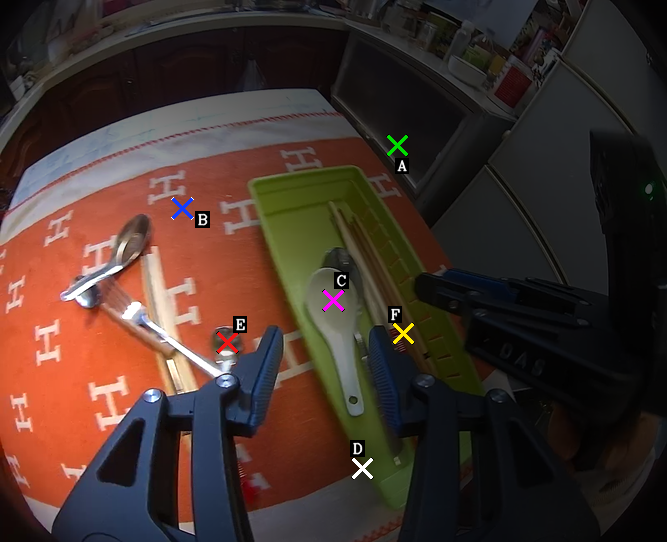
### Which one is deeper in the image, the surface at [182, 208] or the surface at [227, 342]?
Comparing how far the surface at [227, 342] and the surface at [182, 208] are from the camera, the farther is the surface at [182, 208].

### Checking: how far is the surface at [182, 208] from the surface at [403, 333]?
Straight-line distance, the surface at [182, 208] to the surface at [403, 333]: 25.6 cm.

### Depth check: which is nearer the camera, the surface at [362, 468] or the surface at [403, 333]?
Weighing the surface at [362, 468] against the surface at [403, 333] for camera distance, the nearer is the surface at [362, 468].

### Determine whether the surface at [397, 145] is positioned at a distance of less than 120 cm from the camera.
Yes.

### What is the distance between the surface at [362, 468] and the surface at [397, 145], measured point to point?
The surface at [397, 145] lies at a distance from the surface at [362, 468] of about 77.1 cm.

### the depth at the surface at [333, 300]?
Along the camera's viewing axis, the surface at [333, 300] is 20.9 cm out.

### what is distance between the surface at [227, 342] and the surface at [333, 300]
Taking depth into account, the surface at [227, 342] and the surface at [333, 300] are 9.3 cm apart.

